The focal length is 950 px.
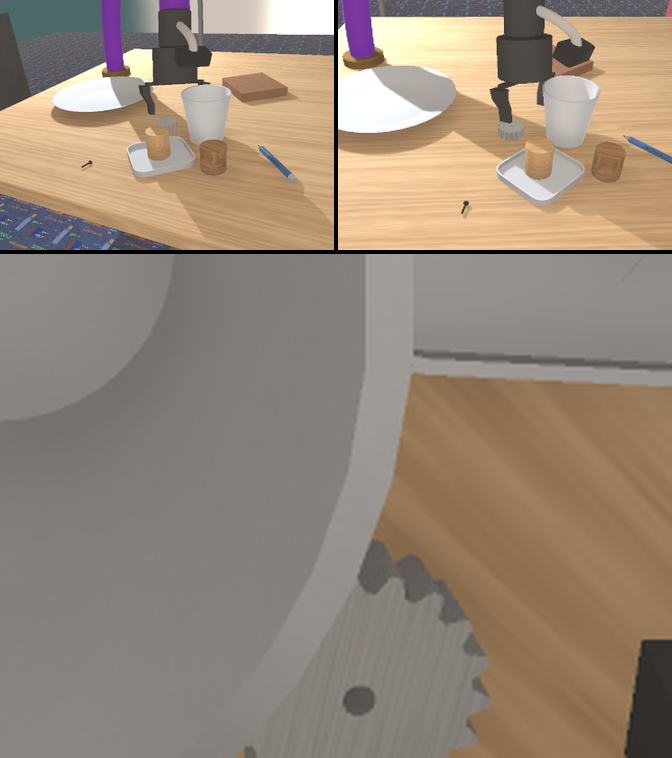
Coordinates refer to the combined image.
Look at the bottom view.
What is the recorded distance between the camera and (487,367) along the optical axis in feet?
0.48

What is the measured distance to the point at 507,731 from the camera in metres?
0.18

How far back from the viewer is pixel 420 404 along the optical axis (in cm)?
15.7

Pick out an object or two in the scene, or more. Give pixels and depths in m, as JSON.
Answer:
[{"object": "gear", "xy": [398, 703], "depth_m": 0.157}]

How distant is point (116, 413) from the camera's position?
0.13m

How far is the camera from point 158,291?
0.14 meters

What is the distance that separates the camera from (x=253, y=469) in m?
0.08

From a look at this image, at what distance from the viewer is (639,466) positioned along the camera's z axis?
0.17m

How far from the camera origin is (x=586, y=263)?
0.15 metres
